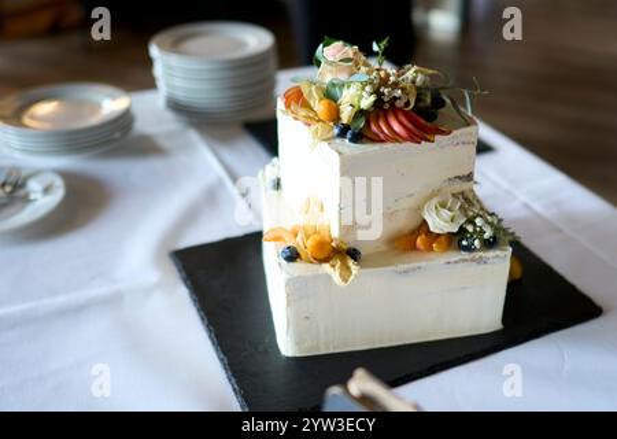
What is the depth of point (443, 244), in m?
0.850
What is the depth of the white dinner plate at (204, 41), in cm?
154.6
